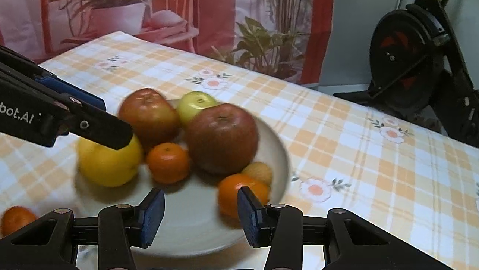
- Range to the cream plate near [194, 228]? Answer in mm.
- About 212 mm.
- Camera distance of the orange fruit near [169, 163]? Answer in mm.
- About 235 mm.
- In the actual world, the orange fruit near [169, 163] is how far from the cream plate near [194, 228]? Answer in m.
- About 0.059 m.
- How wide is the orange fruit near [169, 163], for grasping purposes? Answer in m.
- About 0.037 m.
